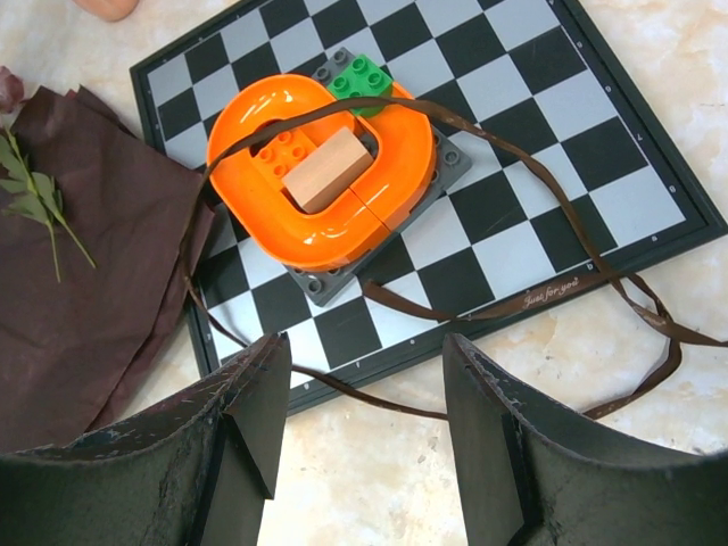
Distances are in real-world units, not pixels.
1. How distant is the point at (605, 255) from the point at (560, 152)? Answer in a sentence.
I get 6.6 cm.
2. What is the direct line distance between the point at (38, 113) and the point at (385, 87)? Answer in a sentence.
It's about 35.5 cm.
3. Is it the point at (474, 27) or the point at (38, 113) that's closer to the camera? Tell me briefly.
The point at (474, 27), it seems.
